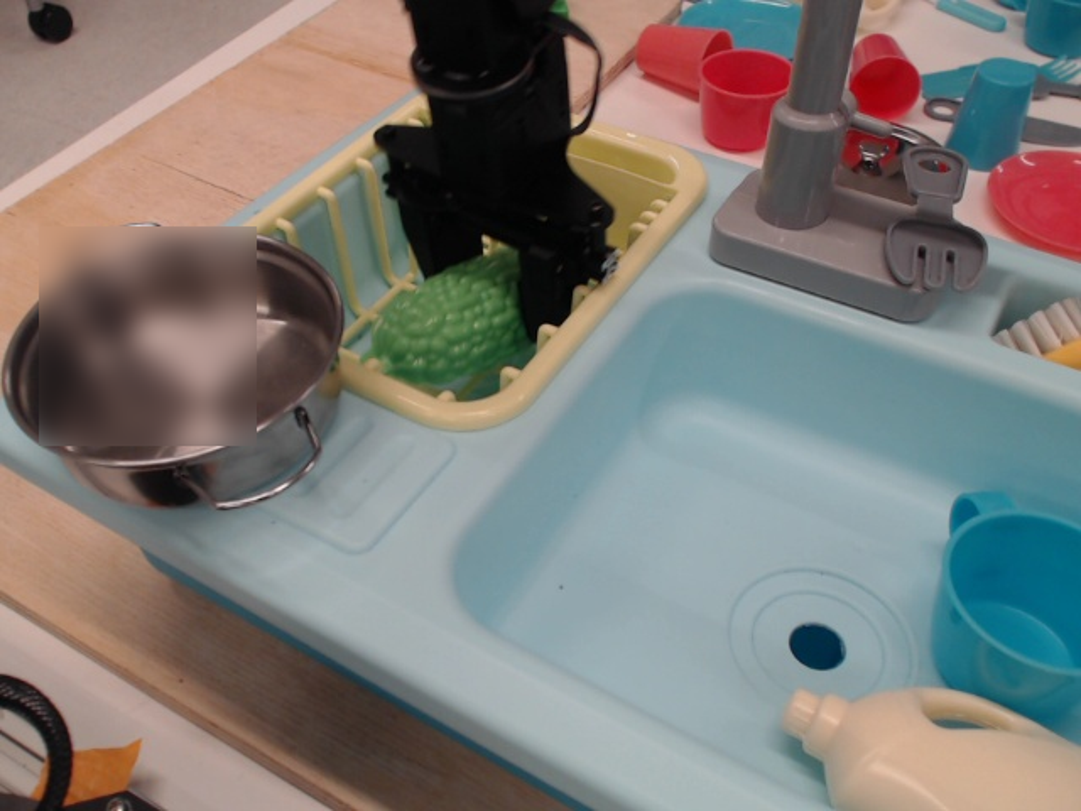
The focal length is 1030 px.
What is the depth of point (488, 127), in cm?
33.0
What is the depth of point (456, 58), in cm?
31.6
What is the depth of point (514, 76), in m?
0.316
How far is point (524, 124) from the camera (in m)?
0.344
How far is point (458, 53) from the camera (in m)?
0.314
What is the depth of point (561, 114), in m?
0.362
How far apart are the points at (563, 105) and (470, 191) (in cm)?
4.5
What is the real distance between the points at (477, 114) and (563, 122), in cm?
4.8
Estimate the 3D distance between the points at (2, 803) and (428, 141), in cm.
24.3
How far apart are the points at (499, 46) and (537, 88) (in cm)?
3.4
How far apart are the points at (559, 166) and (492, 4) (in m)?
0.071
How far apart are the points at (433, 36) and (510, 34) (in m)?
0.024
